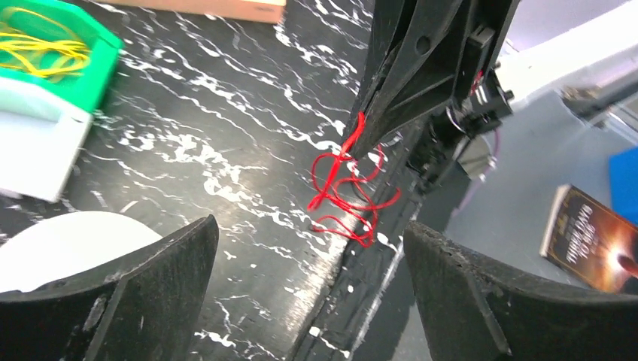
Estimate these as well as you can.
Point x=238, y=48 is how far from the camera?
Approximately 53 cm.
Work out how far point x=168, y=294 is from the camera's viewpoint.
Approximately 10 cm.
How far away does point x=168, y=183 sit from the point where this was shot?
Approximately 45 cm.
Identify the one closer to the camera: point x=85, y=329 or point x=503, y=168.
Point x=85, y=329.
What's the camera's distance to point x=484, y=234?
Approximately 54 cm.
